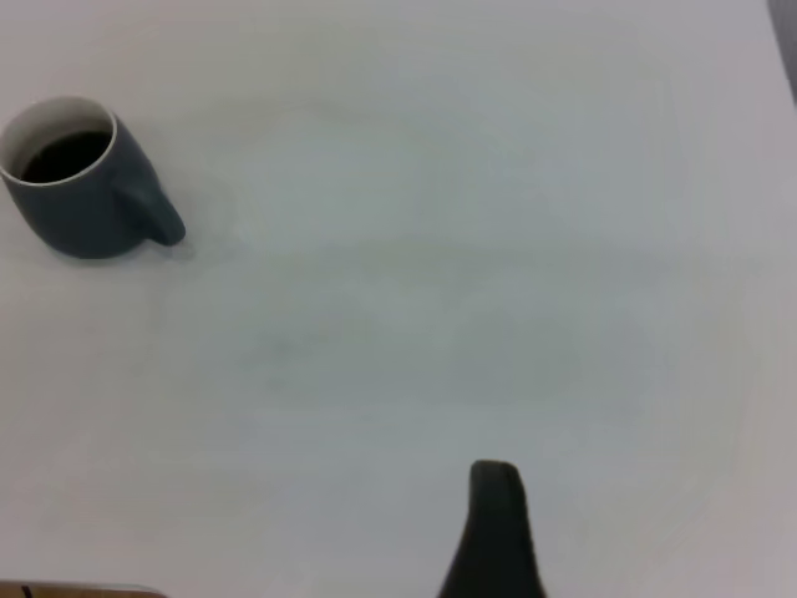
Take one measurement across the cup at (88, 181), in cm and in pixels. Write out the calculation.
Real size ≈ 9.2 cm
Edge pixels: (24, 217), (142, 153)
Size in pixels = √((142 - 24)² + (217 - 153)²) = 134 px
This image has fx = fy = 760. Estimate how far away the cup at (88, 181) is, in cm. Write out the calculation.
Distance = focal length × real size / size in pixels = 760 × 9.2 / 134 = 52.2 cm
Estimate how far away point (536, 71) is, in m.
0.655
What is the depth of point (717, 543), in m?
0.465
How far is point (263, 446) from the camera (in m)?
0.496
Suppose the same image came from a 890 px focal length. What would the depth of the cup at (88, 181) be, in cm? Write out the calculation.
Distance = focal length × real size / size in pixels = 890 × 9.2 / 134 = 61.1 cm
